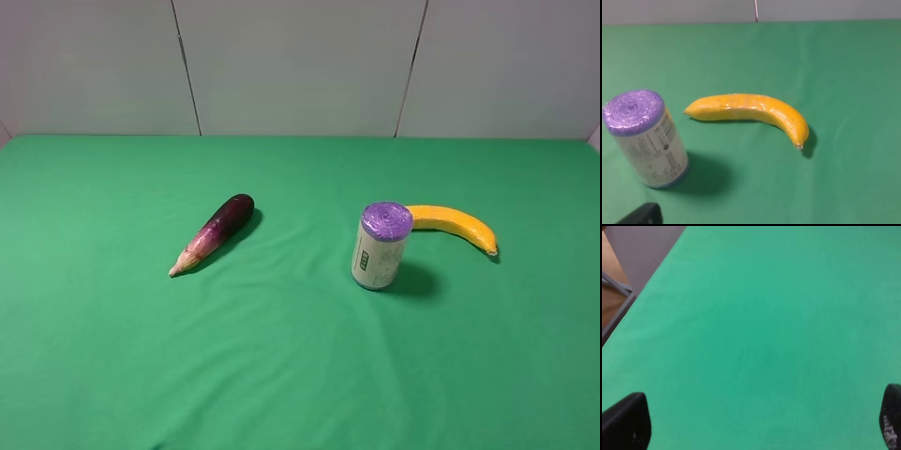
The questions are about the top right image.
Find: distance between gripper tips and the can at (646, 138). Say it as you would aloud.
Two hundred sixty millimetres.
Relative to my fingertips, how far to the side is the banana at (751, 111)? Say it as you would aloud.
Thirty-five millimetres to the left.
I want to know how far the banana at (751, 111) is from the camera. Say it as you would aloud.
Four hundred fifty-five millimetres.
